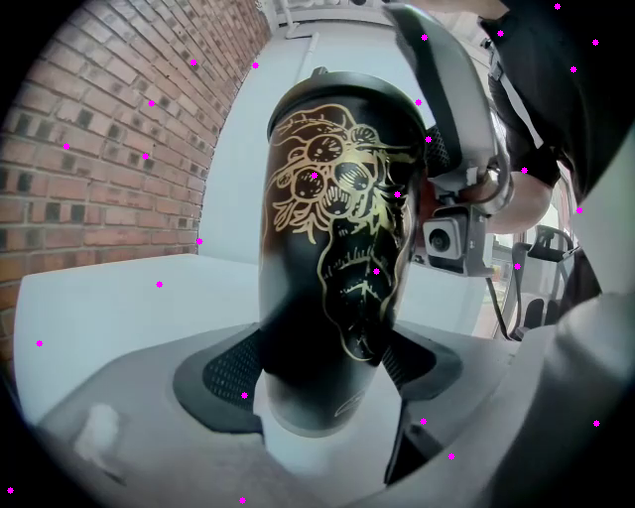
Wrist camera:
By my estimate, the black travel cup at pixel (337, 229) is 0.060 m from the camera.
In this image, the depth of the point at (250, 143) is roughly 0.555 m.
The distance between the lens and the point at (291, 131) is 0.062 m.
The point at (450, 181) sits 0.078 m from the camera.
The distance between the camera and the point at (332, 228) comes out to 0.060 m.
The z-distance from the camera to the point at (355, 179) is 0.058 m.
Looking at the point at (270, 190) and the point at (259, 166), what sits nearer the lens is the point at (270, 190).
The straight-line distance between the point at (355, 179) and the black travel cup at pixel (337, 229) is 0.023 m.
